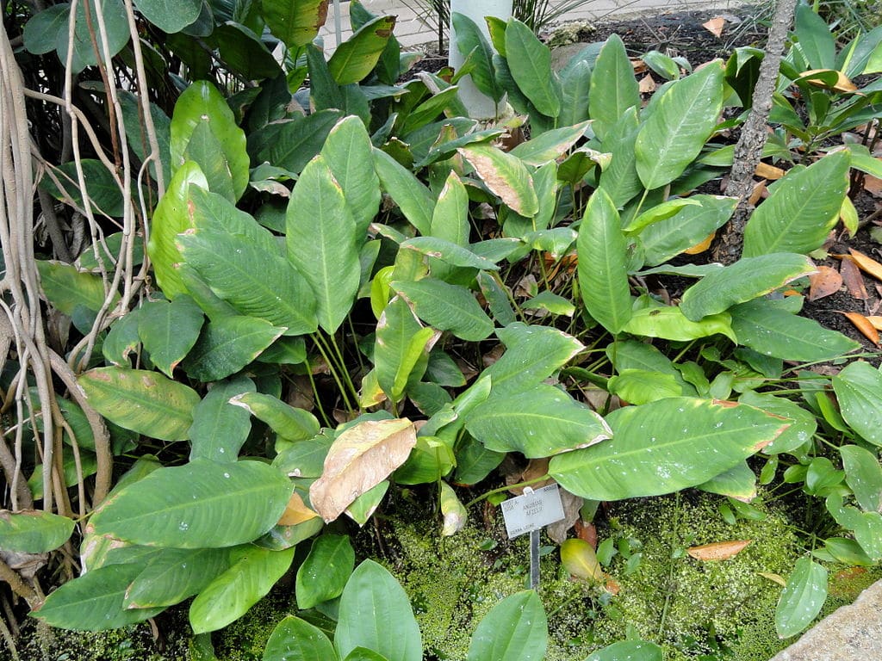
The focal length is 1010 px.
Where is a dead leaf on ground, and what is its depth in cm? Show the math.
Location: (361, 463)
Edge pixels: (313, 507), (408, 419)
Apparent size = sqrt((408 - 313)^2 + (507 - 419)^2) = 129 px
True size ≈ 15.7 cm
Distance = focal length * true size / apparent size = 1010 * 15.7 / 129 = 122.9 cm
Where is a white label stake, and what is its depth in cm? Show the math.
Location: (533, 519)
Edge pixels: (530, 587), (537, 489)
Apparent size = sqrt((537 - 530)^2 + (587 - 489)^2) = 98 px
True size ≈ 13.0 cm
Distance = focal length * true size / apparent size = 1010 * 13.0 / 98 = 134.0 cm
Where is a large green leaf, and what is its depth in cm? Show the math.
Location: (665, 448)
Edge pixels: (554, 477), (779, 418)
Apparent size = sqrt((779 - 554)^2 + (477 - 418)^2) = 233 px
True size ≈ 28.7 cm
Distance = focal length * true size / apparent size = 1010 * 28.7 / 233 = 124.4 cm
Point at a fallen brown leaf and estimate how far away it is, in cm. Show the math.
Location: (718, 550)
Edge pixels: (689, 554), (752, 540)
Apparent size = sqrt((752 - 689)^2 + (554 - 540)^2) = 65 px
True size ≈ 9.3 cm
Distance = focal length * true size / apparent size = 1010 * 9.3 / 65 = 144.5 cm
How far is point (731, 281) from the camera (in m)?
1.37
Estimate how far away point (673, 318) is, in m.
1.42
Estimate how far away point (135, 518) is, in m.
1.11
